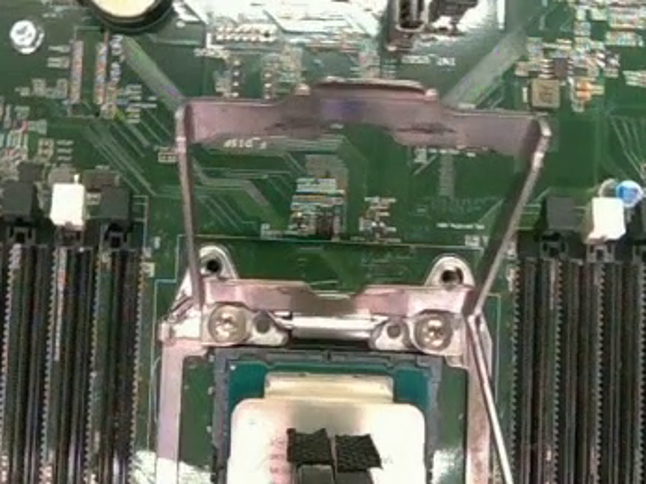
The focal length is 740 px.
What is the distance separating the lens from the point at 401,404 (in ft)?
0.553

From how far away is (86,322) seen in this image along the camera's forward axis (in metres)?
0.169

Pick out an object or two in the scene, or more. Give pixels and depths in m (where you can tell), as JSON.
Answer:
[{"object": "cpu", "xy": [269, 416], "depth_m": 0.166}, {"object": "load plate", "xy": [356, 110]}, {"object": "thin lever", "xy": [494, 421], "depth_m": 0.176}, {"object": "motherboard", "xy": [255, 28], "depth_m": 0.173}]

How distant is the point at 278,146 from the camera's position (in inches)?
6.81

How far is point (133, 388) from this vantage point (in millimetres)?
171

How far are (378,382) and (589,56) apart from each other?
0.306 feet

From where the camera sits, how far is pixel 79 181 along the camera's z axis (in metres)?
0.171

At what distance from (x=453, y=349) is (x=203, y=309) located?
58mm

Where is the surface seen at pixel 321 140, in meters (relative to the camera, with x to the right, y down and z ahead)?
(-0.001, -0.024, 0.173)

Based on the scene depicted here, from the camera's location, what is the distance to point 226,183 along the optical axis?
17.3 cm

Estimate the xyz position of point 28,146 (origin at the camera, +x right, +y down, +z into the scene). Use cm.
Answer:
(-7.0, -2.3, 17.0)

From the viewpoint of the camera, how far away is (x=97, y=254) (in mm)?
168

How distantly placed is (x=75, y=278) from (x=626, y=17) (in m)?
0.146

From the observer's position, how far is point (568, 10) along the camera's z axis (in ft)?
0.586
